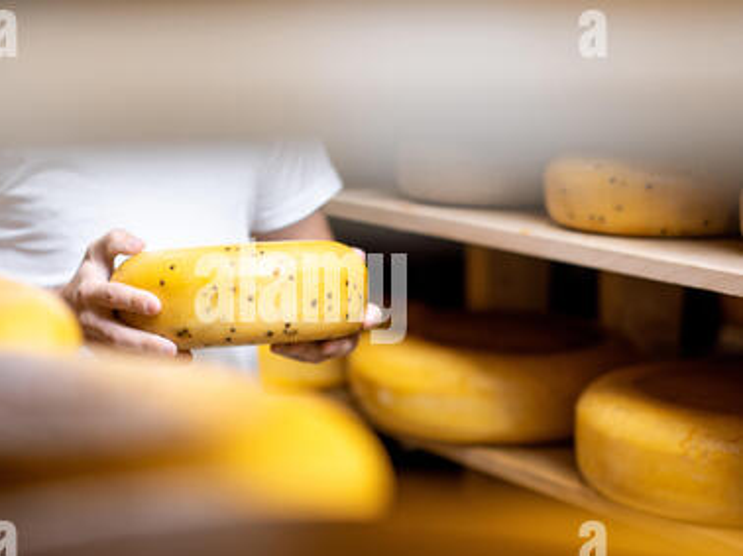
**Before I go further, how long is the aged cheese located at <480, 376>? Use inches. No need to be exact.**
12 in

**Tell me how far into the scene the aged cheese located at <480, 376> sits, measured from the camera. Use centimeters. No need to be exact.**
182 cm

